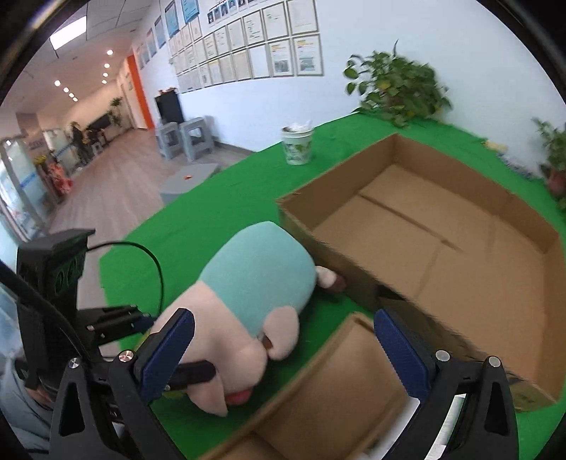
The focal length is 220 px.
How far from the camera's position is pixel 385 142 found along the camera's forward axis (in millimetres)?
434

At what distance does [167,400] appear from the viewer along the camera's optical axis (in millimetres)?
201

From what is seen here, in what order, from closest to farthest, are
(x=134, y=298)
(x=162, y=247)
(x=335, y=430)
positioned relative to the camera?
1. (x=335, y=430)
2. (x=134, y=298)
3. (x=162, y=247)

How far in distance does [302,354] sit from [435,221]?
1.134ft

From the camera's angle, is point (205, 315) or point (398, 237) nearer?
point (205, 315)

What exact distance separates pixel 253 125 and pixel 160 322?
85.85 inches

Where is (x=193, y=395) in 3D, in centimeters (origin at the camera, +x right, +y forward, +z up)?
(-8.0, 15.0, -13.3)

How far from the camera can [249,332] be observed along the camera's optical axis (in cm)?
19.5

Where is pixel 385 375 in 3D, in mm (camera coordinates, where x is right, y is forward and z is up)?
(117, 198, -147)

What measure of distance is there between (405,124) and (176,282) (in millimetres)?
1069

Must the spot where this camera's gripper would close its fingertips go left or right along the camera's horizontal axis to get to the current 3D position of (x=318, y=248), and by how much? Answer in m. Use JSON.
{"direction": "right", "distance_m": 0.042}

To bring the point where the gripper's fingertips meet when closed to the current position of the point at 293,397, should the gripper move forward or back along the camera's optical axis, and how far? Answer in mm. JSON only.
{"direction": "forward", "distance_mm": 67}

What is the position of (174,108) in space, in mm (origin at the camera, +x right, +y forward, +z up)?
(-1788, 2714, 2280)

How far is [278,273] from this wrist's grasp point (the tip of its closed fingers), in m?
0.092

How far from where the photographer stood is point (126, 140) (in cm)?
442.5

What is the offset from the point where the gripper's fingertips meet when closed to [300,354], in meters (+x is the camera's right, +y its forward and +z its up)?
(0.020, 0.111, -0.092)

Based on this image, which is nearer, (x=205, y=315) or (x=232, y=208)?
(x=205, y=315)

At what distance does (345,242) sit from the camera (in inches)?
13.43

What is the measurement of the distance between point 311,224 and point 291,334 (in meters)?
0.204

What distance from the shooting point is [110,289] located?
328mm

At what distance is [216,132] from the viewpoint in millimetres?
2492

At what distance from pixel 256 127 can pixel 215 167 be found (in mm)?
994

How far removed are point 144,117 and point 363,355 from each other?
20.135ft

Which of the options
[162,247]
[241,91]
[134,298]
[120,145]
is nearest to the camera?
[134,298]

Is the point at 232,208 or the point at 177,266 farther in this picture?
the point at 232,208

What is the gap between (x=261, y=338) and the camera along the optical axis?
20.1 cm

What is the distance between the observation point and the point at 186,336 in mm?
94
